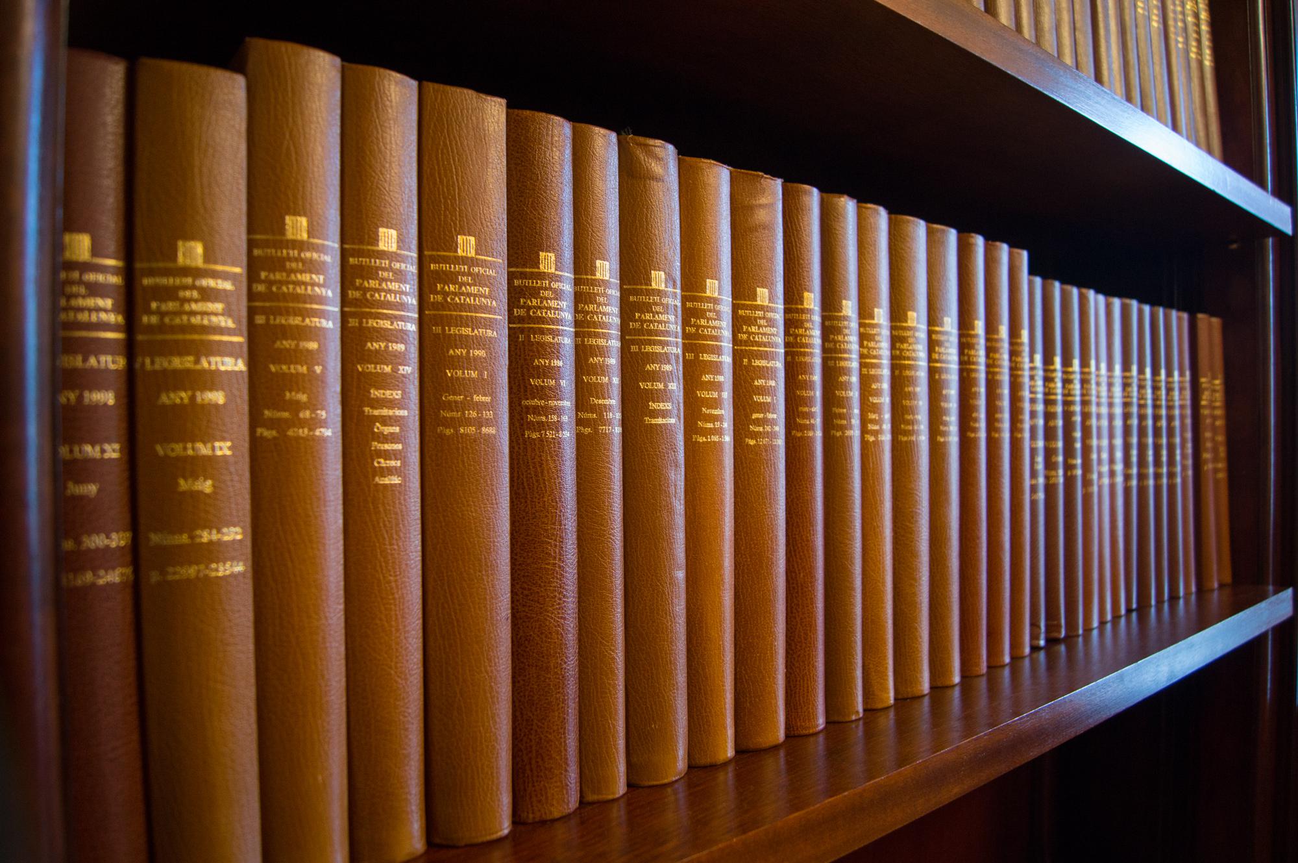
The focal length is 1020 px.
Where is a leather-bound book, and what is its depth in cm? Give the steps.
Position in the image: (466, 463)
Endpoints: (455, 89), (466, 842)
Size in pixels = sqrt((466 - 455)^2 + (842 - 89)^2) = 753 px
Real size ≈ 31.0 cm
Depth = focal length * real size / size in pixels = 1020 * 31.0 / 753 = 42.0 cm
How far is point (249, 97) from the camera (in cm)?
38.0
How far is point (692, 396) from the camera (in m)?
0.501
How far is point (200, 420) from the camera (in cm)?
35.9
